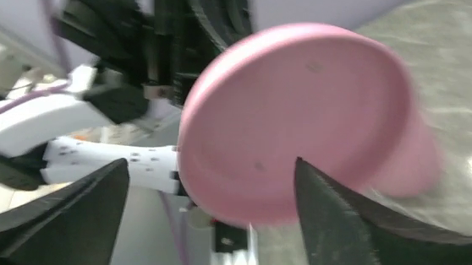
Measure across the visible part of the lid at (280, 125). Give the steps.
Physical span: about 11.1 cm
Opposite edges: (178, 148), (413, 96)
Apparent span = sqrt((413 - 178)^2 + (148 - 96)^2) = 241 px
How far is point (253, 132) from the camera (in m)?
0.177
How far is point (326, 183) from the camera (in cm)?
11.1
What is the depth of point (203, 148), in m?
0.166
